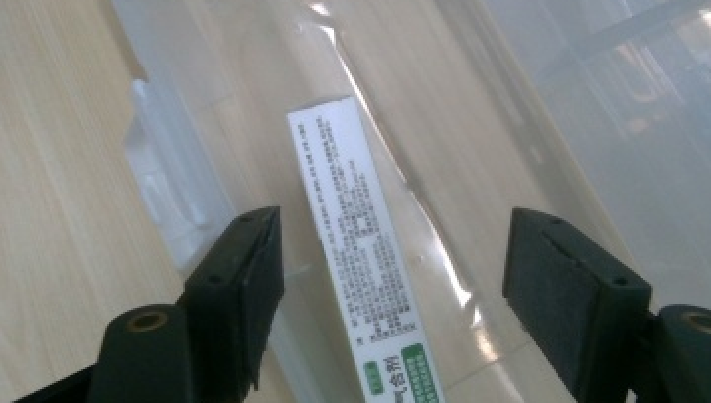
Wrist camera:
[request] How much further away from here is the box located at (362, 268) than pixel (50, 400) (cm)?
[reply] Around 9.5 centimeters, I think.
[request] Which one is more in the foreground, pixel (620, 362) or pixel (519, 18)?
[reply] Pixel (620, 362) is closest.
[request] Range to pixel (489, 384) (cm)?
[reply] Maybe 24.3 centimeters.
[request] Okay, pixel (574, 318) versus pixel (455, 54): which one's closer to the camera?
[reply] Pretty sure it's pixel (574, 318).
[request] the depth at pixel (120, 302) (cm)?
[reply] 24.3 centimeters or so.
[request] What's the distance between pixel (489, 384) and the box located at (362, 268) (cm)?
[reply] Best guess: 14.1 centimeters.
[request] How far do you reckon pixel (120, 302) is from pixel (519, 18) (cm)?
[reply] approx 30.0 centimeters
